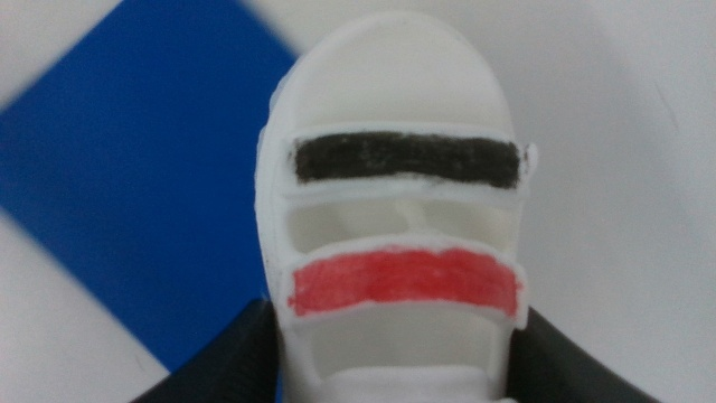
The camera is 0.177 meters above the table.
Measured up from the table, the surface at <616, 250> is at 0.000 meters.
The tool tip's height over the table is 0.066 meters.
